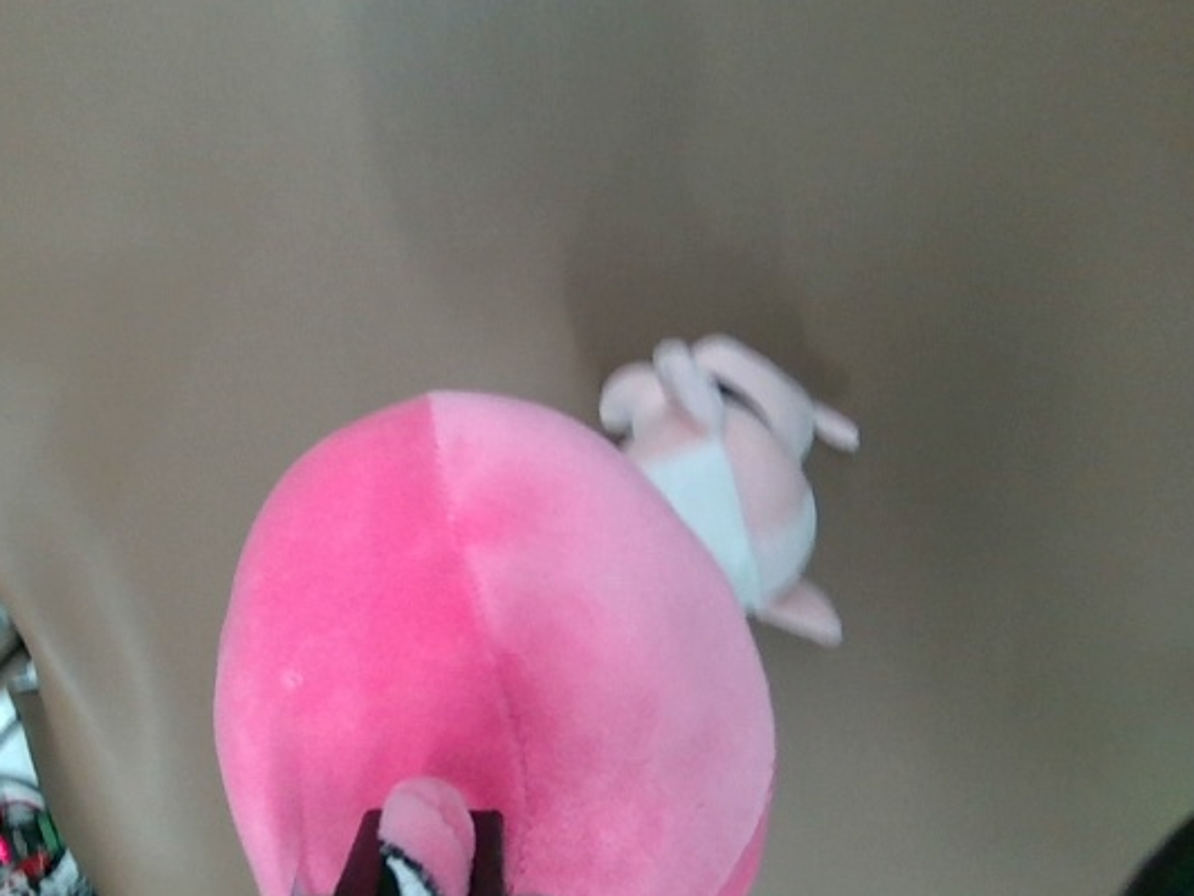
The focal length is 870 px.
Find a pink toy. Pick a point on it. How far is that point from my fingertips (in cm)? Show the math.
Where the fingertips would meet: at (430, 856), depth: about 16.4 cm
Pink toy: at (479, 620), depth: about 18.1 cm
Forward = object depth - fingertip depth = 18.1 - 16.4 = 1.7 cm
Right of the fingertips: about 0.9 cm
Down from the fingertips: about -4.3 cm
Total distance = sqrt(forward^2 + right^2 + down^2) = sqrt(1.7^2 + 0.9^2 + (-4.3)^2) = 4.7 cm
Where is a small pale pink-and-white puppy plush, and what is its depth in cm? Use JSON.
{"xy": [714, 423], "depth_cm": 39.0}
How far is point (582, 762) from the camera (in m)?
0.18
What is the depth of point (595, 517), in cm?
19.5
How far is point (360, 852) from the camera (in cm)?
14.3
